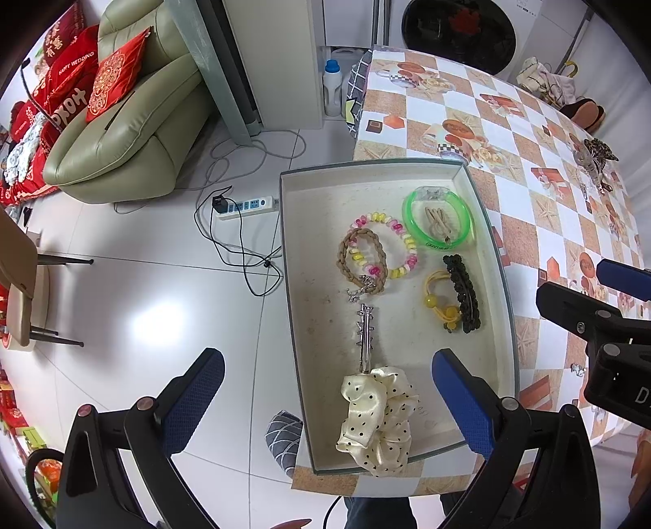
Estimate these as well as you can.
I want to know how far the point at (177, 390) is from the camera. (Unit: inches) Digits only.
2.7
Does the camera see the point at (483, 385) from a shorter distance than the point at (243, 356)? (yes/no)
Yes
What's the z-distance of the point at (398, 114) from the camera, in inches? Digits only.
12.0
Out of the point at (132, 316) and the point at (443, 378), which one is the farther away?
point at (132, 316)
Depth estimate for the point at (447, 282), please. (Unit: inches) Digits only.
9.5
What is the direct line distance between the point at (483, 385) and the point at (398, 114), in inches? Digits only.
14.4
